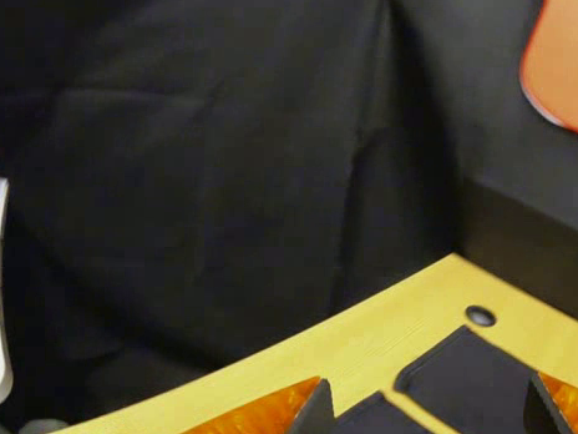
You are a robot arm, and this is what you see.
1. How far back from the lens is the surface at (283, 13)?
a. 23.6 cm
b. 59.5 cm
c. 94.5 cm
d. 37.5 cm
b. 59.5 cm
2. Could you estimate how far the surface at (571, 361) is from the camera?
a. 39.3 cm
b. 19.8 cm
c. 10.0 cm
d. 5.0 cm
a. 39.3 cm
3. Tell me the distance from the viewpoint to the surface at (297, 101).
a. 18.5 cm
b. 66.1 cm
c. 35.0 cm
b. 66.1 cm
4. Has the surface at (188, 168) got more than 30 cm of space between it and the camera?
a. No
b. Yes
b. Yes
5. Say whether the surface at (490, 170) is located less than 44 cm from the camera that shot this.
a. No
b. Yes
a. No
